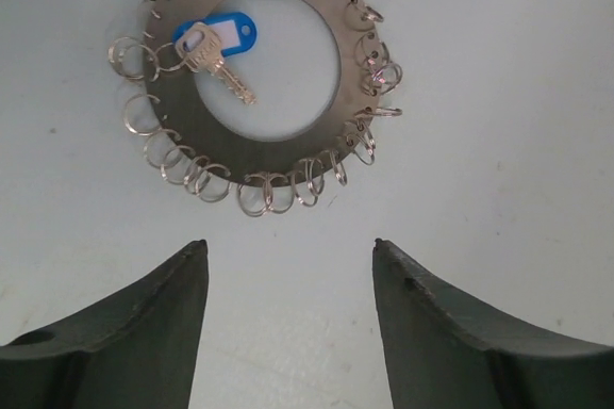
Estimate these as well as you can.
Does the blue key sit on the left-hand side of the gripper in this picture? (yes/no)
=> yes
How far is the blue key beyond where the jaws currently end, along the gripper axis? Reply in plain English.
=> Something like 16.0 cm.
